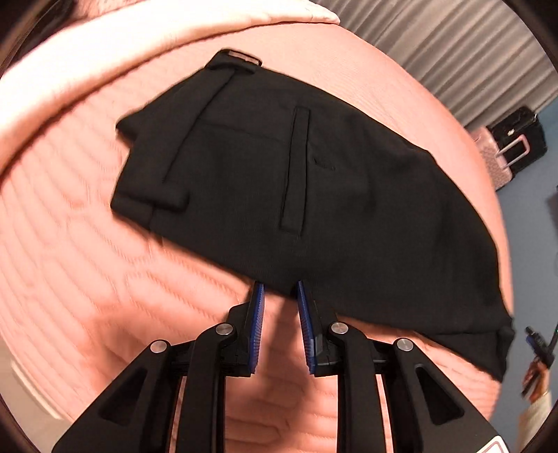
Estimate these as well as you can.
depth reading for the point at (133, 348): 9.3 cm
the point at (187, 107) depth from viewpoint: 14.7 cm
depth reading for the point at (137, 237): 12.0 cm
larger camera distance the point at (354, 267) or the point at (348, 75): The point at (348, 75)
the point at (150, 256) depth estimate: 12.0 cm
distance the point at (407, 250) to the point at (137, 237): 22.7 cm
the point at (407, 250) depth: 18.5 cm
